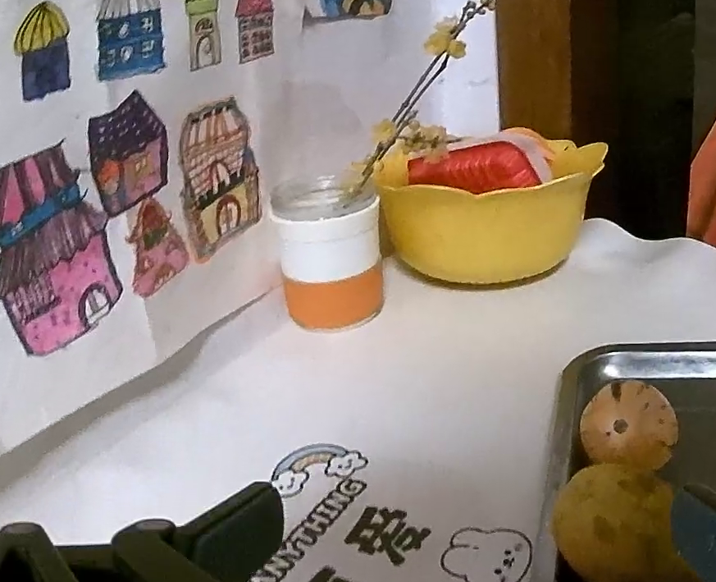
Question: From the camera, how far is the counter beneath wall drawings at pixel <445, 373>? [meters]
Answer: Somewhere near 0.40 m.

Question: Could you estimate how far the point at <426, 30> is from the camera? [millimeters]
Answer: The depth is 596 mm.

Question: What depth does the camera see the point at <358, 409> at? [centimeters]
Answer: Around 38 cm.

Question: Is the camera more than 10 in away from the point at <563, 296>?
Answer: yes

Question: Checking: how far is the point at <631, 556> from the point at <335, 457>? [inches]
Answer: 7 in or so.

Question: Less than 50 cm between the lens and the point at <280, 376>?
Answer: yes

